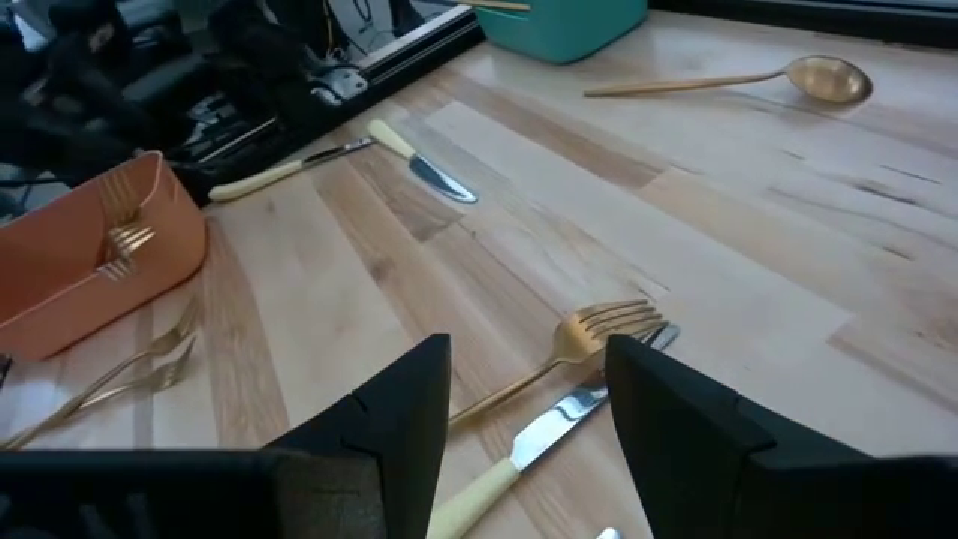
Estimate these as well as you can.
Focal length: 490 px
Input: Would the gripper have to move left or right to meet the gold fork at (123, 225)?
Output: left
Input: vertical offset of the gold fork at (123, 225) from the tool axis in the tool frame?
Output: 4.8 cm down
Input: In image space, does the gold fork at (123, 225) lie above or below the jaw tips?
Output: above
